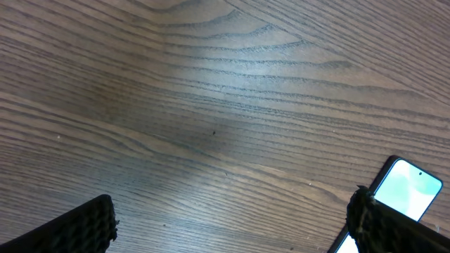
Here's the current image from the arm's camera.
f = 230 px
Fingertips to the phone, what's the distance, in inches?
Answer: I estimate 9.7 in.
